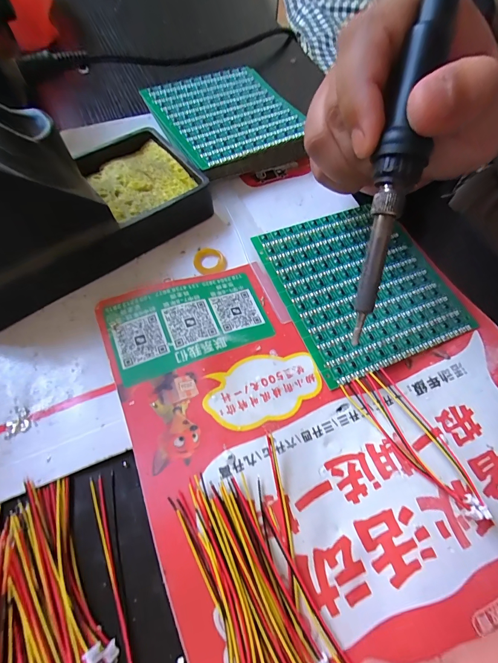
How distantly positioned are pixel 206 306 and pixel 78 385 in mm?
74

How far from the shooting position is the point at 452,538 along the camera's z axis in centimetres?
13.6

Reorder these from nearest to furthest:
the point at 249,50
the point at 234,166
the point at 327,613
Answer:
1. the point at 327,613
2. the point at 234,166
3. the point at 249,50

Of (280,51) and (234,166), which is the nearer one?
(234,166)

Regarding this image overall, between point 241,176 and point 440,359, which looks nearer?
point 440,359

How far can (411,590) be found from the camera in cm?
13.0

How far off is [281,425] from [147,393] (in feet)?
0.214

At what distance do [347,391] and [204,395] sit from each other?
7.0 cm

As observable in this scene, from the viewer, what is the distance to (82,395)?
0.161m

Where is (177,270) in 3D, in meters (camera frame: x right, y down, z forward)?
(-0.042, -0.036, 0.199)

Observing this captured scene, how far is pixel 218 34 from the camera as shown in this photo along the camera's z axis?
0.709 m

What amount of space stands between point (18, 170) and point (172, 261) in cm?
8.5

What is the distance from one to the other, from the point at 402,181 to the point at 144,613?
196mm

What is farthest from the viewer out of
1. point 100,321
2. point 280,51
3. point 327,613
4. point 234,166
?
point 280,51

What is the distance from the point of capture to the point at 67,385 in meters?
0.163

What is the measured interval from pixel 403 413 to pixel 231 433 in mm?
84

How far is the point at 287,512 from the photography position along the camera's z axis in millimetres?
139

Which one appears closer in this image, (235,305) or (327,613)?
(327,613)

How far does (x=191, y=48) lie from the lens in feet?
2.074

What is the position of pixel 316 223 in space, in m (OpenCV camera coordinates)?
(0.042, -0.068, 0.210)

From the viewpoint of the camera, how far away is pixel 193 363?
165mm

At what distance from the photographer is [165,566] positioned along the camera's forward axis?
0.127 metres

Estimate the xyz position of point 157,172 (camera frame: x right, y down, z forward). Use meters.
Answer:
(-0.058, -0.101, 0.212)
